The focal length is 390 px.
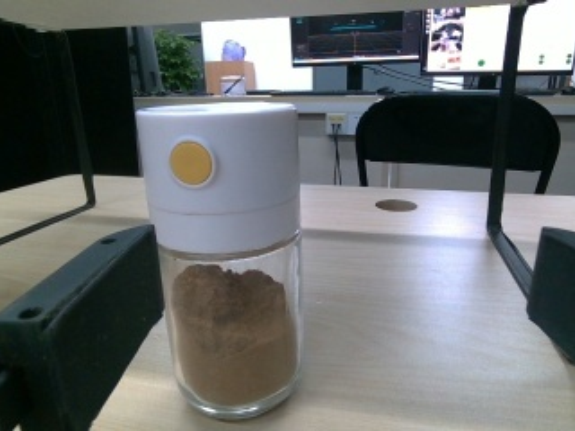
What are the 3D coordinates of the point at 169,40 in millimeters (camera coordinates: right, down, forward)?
(-1248, -1873, 4212)

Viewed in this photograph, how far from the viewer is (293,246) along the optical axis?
155mm

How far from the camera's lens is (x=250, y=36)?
450.4 centimetres

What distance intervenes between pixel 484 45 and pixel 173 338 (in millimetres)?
1794

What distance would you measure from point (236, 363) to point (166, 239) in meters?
0.06

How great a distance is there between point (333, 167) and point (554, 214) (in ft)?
3.91

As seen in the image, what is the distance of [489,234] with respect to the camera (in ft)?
1.18

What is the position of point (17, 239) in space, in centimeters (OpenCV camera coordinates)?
(-26.5, 2.4, 39.5)

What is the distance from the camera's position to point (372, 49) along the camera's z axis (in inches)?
68.72

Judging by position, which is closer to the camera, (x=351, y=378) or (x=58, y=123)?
(x=351, y=378)

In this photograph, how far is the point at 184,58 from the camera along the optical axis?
171.28 inches

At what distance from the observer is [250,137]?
128 mm

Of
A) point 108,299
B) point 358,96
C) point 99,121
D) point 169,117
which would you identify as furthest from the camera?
point 358,96

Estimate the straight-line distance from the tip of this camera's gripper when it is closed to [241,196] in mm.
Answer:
39

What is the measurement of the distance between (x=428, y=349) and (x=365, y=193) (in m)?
0.33

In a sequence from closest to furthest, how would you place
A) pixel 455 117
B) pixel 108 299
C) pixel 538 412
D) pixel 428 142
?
pixel 108 299, pixel 538 412, pixel 455 117, pixel 428 142

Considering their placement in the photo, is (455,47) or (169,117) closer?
(169,117)

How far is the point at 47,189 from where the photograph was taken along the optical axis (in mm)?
591

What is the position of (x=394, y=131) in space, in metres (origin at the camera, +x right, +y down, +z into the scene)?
(0.251, -0.195, 0.897)

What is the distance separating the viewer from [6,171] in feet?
4.68

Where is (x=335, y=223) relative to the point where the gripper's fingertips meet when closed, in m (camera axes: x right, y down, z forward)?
(0.036, 0.002, 0.299)

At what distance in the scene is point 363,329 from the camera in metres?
0.23

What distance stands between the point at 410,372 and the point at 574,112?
1532 mm

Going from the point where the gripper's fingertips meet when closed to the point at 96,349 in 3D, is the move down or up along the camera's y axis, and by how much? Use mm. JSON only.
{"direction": "down", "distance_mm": 18}

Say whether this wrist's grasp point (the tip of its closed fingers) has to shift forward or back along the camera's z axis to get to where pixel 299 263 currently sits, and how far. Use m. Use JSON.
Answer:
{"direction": "forward", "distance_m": 0.053}

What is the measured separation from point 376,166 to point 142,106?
1.02 m

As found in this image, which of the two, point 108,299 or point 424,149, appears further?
point 424,149
